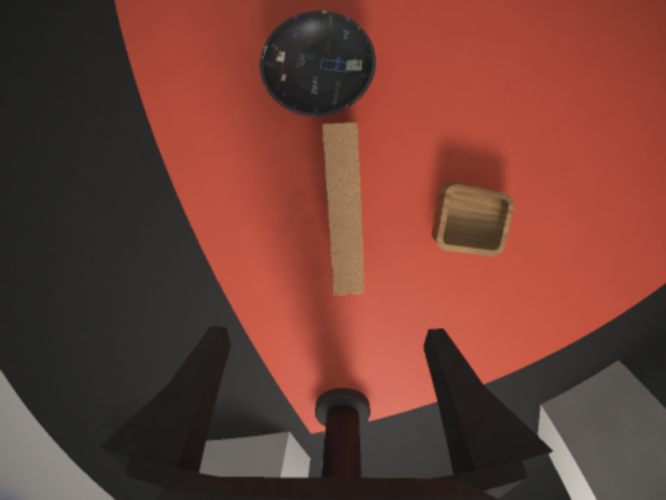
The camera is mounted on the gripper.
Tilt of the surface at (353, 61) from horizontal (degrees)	36
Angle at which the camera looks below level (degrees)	72
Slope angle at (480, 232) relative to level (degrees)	0
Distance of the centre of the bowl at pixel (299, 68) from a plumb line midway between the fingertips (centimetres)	17
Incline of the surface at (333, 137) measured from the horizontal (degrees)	0
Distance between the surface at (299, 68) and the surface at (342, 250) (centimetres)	21
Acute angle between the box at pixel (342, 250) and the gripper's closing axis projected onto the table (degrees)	85
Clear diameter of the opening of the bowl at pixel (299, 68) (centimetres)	12
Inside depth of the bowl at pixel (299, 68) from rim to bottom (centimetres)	3
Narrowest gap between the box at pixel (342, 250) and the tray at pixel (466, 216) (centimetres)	9
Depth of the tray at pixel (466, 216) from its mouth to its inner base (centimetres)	2
